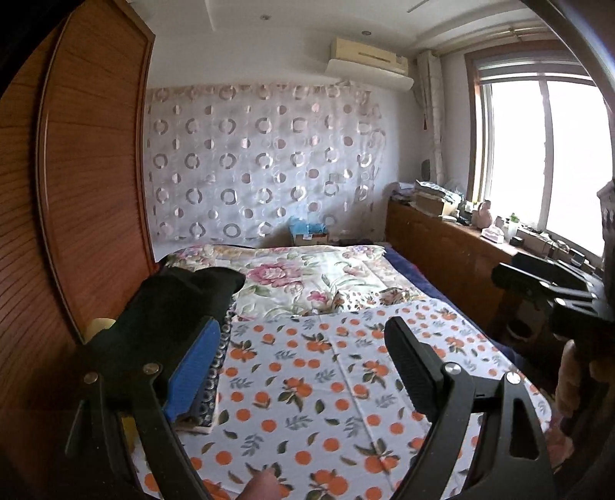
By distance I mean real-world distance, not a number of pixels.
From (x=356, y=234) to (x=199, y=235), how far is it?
148.3 cm

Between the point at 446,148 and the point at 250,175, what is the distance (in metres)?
1.794

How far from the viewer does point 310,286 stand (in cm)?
110.4

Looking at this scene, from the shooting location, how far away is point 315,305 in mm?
969

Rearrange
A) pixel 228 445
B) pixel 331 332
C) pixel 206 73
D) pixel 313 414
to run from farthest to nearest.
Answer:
pixel 206 73 > pixel 331 332 > pixel 313 414 > pixel 228 445

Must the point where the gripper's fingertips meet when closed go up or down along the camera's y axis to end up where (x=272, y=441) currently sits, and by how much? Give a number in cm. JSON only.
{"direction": "down", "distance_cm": 20.0}

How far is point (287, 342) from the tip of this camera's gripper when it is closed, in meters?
0.322

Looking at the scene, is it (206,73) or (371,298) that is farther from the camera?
(206,73)

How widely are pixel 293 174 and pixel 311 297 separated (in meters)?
1.287

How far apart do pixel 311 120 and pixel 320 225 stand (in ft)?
3.075

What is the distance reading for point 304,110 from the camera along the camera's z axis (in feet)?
5.627

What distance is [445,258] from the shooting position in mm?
1542

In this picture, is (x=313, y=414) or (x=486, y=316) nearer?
(x=313, y=414)

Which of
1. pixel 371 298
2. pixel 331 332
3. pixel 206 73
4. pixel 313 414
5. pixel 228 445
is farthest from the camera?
pixel 206 73

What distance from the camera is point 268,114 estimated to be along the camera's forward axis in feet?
5.508

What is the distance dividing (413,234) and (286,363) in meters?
1.863

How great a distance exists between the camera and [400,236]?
6.802 feet

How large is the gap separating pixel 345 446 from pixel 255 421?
0.127m

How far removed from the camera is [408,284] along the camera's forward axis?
1.148 meters

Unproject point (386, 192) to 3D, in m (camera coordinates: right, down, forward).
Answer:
(0.853, -0.668, 2.157)

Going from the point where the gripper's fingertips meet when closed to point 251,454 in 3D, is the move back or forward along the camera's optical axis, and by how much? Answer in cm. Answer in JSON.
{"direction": "forward", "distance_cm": 8.9}

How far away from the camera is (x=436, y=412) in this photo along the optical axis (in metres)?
0.060

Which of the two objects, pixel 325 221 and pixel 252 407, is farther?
pixel 325 221

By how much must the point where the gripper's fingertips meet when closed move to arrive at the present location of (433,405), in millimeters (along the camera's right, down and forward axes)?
(48, 17, -68)

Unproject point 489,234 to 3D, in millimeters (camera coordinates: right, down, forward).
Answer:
(1259, -172, 1203)

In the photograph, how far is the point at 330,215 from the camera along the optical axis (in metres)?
2.155

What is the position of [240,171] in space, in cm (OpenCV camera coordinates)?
(-49.3, -73.8, 183.7)
